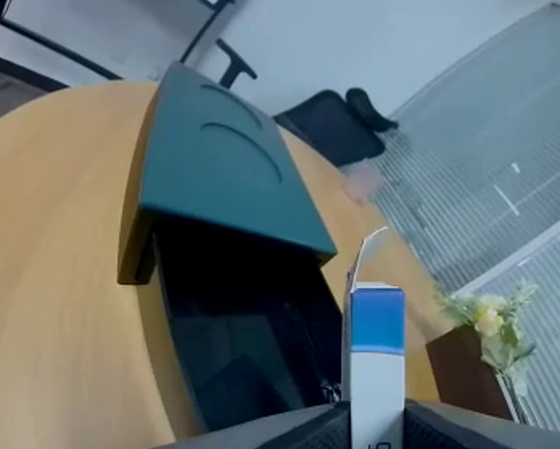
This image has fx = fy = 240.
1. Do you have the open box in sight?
yep
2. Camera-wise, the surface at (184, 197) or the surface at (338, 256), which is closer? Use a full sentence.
Weighing the surface at (184, 197) against the surface at (338, 256) for camera distance, the nearer is the surface at (184, 197).
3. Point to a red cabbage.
I don't see any red cabbage in this image.
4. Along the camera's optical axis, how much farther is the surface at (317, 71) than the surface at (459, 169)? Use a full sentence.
Taking the surface at (459, 169) as the reference, the surface at (317, 71) is farther away by 0.443 m.
